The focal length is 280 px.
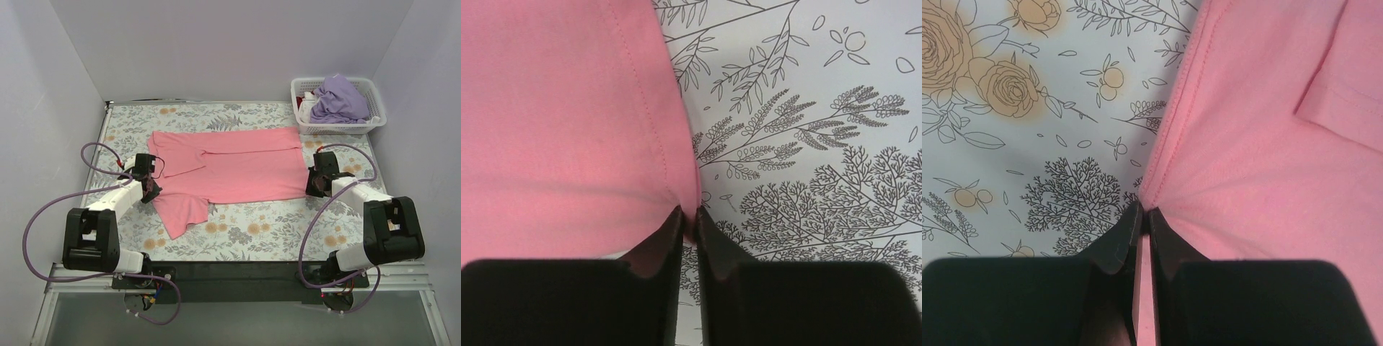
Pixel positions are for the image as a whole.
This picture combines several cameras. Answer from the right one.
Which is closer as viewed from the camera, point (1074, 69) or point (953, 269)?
point (953, 269)

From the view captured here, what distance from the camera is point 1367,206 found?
6.72 inches

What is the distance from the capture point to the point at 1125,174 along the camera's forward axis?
0.16 metres

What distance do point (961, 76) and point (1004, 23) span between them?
0.03 meters

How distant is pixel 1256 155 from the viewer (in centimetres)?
15.4

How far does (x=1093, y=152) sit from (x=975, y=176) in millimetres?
67

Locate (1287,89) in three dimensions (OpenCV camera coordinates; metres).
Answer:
(0.072, -0.045, 0.144)

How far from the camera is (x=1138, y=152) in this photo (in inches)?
6.04

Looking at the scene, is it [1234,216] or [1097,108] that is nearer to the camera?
[1097,108]

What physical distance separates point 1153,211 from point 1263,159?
72 mm

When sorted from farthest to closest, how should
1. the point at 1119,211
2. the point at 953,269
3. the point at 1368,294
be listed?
the point at 1368,294, the point at 1119,211, the point at 953,269

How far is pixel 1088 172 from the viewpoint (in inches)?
6.14

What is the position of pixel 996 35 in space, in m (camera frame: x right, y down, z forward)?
(-0.070, -0.066, 0.131)

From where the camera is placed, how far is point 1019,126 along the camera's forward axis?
14.5cm

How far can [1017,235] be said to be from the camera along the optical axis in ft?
0.55

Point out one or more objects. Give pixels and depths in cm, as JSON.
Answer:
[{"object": "pink t-shirt", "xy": [1268, 143], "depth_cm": 15.2}]

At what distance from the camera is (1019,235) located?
167 millimetres

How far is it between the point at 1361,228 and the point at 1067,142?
18.6cm
